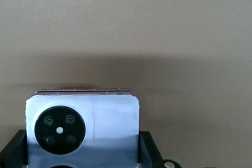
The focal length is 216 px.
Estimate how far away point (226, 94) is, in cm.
18.7
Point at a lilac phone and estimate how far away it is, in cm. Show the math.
Position in the image: (82, 138)
Edge pixels: (27, 138), (137, 138)
Span in pixels = 137 − 27 = 110 px
Actual span ≈ 7.1 cm
Depth = focal length × actual span / span in pixels = 216 × 7.1 / 110 = 13.9 cm
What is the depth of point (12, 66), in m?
0.18
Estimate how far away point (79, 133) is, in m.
0.14
